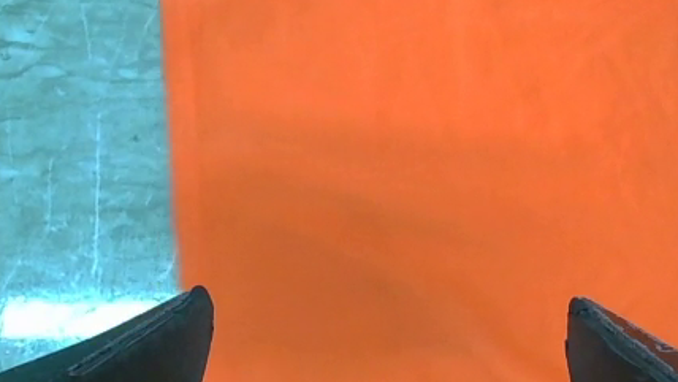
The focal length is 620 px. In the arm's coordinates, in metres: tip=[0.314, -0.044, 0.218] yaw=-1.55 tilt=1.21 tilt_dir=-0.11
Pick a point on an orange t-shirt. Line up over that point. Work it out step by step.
Orange t-shirt: at (474, 97)
Where the gripper would land: (277, 375)
Gap right in the picture: about 0.116 m
Gap up in the picture: about 0.188 m
Picture right, in the arm's axes = (cos(yaw), sin(yaw)) = (cos(-1.55), sin(-1.55)) = (0.021, -1.000)
Picture up, in the arm's axes = (-sin(yaw), cos(yaw)) = (1.000, 0.021)
Move = gap right * picture right + gap up * picture up = 0.116 * (0.021, -1.000) + 0.188 * (1.000, 0.021) = (0.190, -0.112) m
New position = tip + move = (0.314, -0.044) + (0.190, -0.112) = (0.504, -0.156) m
Distance to move = sqrt(0.190^2 + (-0.112)^2) = 0.221 m
Lined up before the move (within 0.02 m)? 0.221 >= 0.02, so no
